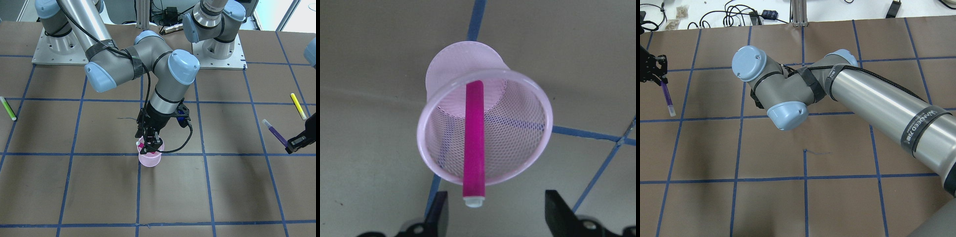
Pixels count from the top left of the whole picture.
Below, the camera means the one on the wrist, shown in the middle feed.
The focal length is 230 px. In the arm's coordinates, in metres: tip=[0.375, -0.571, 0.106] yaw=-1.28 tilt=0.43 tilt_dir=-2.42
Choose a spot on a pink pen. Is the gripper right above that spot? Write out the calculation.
Pink pen: pixel (473, 147)
Going straight down, the gripper lands at: (490, 183)
Error right in the image ≈ -0.010 m
Error up in the image ≈ 0.028 m
Image right, in the arm's axes = (cos(yaw), sin(yaw)) = (cos(-1.28), sin(-1.28)) = (0.287, -0.958)
Image up, in the arm's axes = (-sin(yaw), cos(yaw)) = (0.958, 0.287)
Move = error right · image right + error up · image up = -0.010 · (0.287, -0.958) + 0.028 · (0.958, 0.287) = (0.024, 0.018) m
New position = tip + move = (0.375, -0.571) + (0.024, 0.018) = (0.399, -0.553) m
Length of the move = √(0.024² + 0.018²) = 0.030 m
Lined up (within 0.02 m)? 0.030 ≥ 0.02, so no
